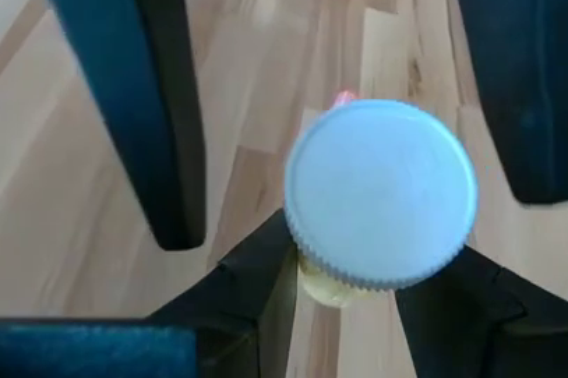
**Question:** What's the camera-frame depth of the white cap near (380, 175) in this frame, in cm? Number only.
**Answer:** 6.9

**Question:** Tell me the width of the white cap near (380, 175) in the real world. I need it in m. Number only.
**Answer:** 0.029

